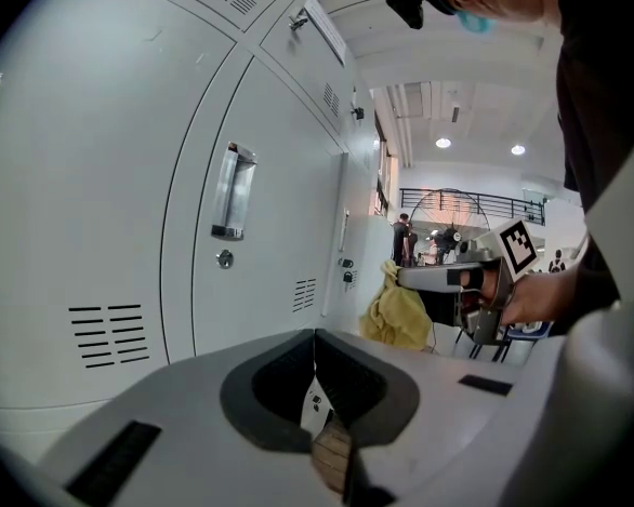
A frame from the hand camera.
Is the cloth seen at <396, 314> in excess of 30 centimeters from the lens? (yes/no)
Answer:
No
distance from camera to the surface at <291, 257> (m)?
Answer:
0.270 meters
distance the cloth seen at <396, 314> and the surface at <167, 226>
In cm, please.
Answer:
25.4 centimeters
